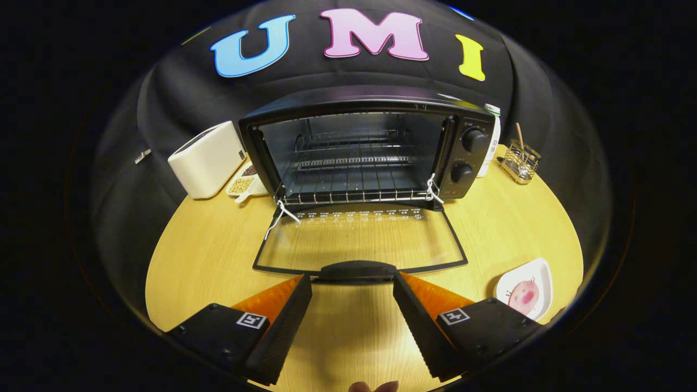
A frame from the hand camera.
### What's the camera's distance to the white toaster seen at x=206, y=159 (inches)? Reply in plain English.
Along the camera's viewing axis, the white toaster seen at x=206, y=159 is 12.4 in out.

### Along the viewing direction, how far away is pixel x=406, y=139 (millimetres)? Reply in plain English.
Measured from the camera, pixel x=406, y=139 is 362 mm away.

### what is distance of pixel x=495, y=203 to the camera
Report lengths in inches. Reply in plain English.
From where the picture was taken, pixel x=495, y=203 is about 10.8 in away.

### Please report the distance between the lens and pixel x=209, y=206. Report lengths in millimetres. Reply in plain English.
From where the picture was taken, pixel x=209, y=206 is about 346 mm away.

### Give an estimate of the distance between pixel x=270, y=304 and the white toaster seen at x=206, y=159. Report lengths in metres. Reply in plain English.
Going straight from pixel x=270, y=304 to the white toaster seen at x=206, y=159 covers 0.411 m.

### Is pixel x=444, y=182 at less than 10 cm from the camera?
no

